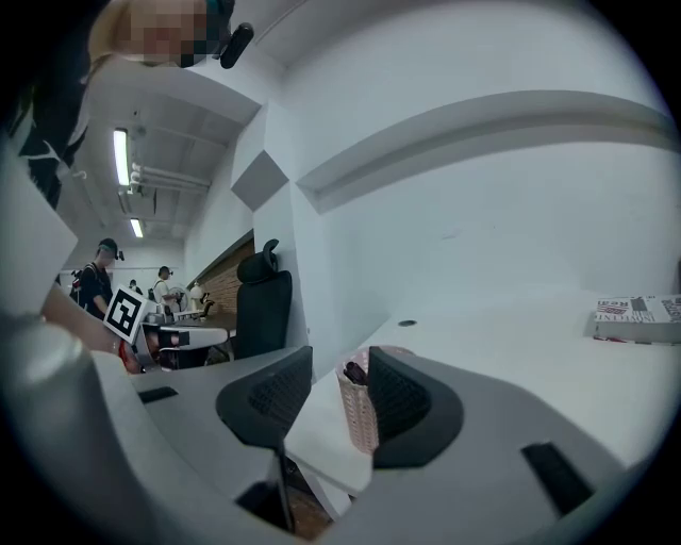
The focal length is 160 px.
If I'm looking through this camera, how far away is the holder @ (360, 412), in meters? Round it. 0.12 m
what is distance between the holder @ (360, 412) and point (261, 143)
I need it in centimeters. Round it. 104 cm
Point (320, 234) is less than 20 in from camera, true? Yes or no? No
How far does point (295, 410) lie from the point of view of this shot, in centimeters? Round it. 8 cm
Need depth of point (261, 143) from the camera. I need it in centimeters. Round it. 65 cm
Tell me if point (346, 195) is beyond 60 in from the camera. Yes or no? No
